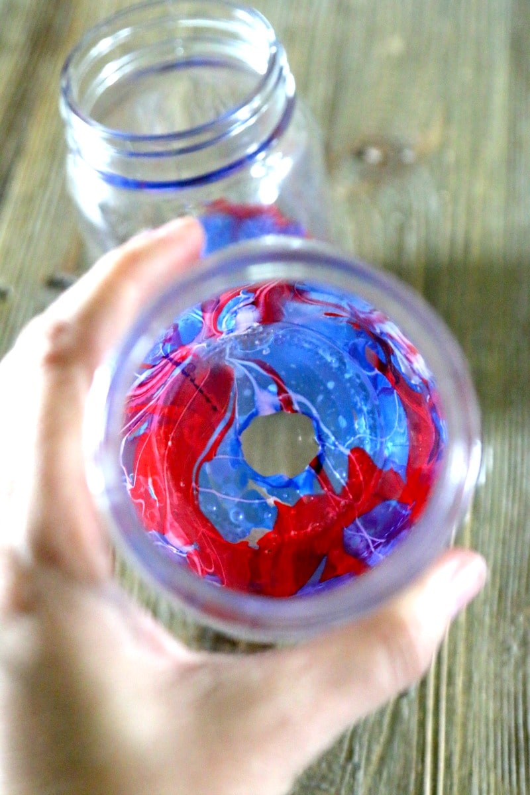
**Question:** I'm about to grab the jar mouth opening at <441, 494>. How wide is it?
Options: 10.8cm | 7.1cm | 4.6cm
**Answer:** 7.1cm

